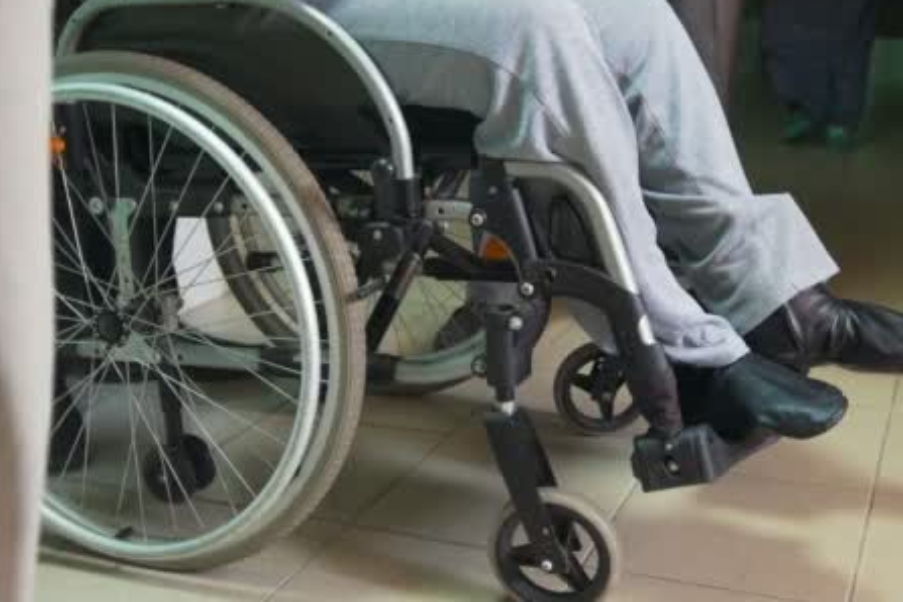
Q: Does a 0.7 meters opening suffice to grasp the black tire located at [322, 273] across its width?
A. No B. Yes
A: B.
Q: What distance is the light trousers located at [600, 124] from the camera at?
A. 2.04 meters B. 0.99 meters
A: A.
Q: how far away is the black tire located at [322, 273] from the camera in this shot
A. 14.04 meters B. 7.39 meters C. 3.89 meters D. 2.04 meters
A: D.
